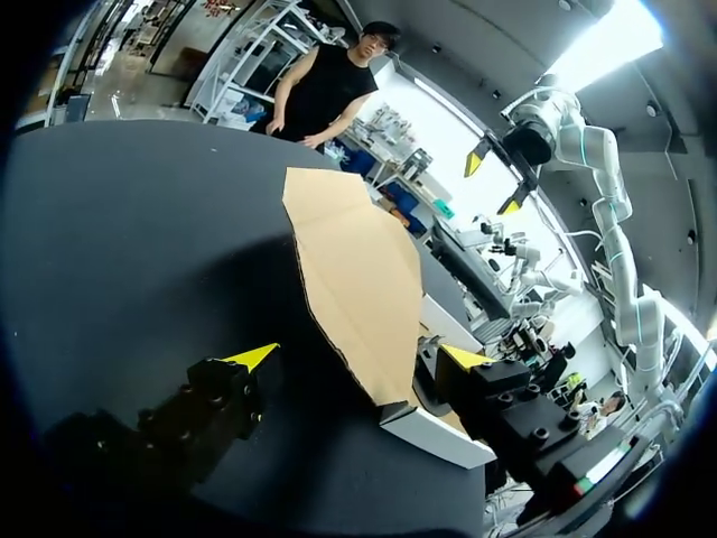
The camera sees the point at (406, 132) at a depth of 4.32 m.
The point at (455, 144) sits 4.10 m from the camera.
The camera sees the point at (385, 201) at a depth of 4.24 m.
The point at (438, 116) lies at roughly 4.02 m from the camera.
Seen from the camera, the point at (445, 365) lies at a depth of 0.09 m.
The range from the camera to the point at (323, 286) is 0.12 m.
